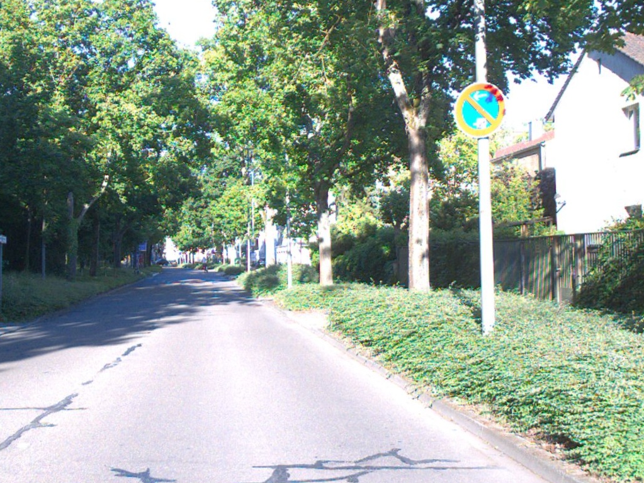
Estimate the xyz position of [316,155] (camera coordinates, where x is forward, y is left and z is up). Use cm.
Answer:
(3267, 20, 263)

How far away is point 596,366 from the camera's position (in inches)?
317

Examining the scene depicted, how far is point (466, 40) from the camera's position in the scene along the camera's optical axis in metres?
17.4

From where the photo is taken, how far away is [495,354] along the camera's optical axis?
33.6 feet

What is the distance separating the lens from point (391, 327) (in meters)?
14.7

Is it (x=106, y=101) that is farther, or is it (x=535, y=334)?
(x=106, y=101)

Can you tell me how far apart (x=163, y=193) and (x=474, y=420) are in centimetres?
5638

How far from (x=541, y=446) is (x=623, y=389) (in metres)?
0.93

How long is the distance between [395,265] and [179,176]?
38.8 meters

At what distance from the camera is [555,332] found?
10.1 metres

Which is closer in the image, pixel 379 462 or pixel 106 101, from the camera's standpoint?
pixel 379 462

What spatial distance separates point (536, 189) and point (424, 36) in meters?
26.7

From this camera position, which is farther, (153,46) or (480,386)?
(153,46)

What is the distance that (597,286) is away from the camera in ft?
69.1

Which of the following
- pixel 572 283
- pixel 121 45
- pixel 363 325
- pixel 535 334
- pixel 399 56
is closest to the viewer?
pixel 535 334

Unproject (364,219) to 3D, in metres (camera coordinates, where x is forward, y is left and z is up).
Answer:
(56.90, -2.30, 1.15)

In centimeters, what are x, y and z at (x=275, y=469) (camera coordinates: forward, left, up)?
(757, 35, -162)

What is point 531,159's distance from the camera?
48.0 meters

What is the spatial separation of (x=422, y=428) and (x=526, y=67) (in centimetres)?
1015

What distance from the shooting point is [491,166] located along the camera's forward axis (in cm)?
4588

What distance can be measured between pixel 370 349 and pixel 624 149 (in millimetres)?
19448

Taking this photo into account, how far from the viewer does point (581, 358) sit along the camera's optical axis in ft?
28.2

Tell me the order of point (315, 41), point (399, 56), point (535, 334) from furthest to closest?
point (315, 41) > point (399, 56) > point (535, 334)
